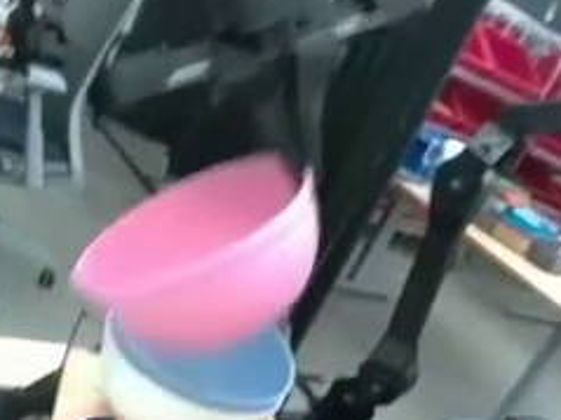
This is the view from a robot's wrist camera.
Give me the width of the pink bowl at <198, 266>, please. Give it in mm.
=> The pink bowl at <198, 266>: about 129 mm.
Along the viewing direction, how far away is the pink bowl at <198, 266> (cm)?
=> I'd estimate 41.6 cm.
